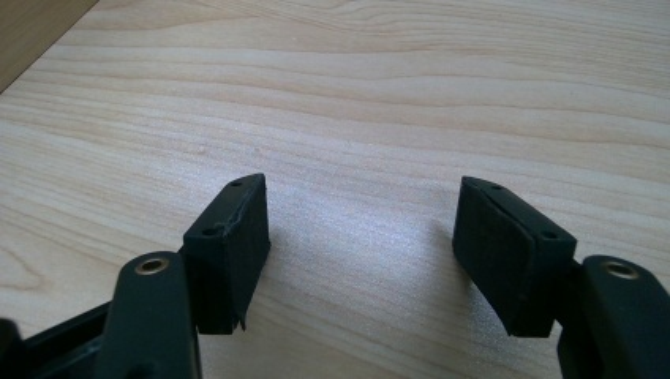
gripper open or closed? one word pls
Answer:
Open
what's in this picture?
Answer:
Two black gripper fingers are held over a light wood-grain surface with nothing between them.
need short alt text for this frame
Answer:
Black gripper jaws above pale wood-grain surface
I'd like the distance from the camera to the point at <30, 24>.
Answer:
144 millimetres
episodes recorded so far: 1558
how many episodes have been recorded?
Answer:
1558 episodes have been recorded so far.
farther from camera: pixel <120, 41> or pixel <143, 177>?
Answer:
Pixel <120, 41>
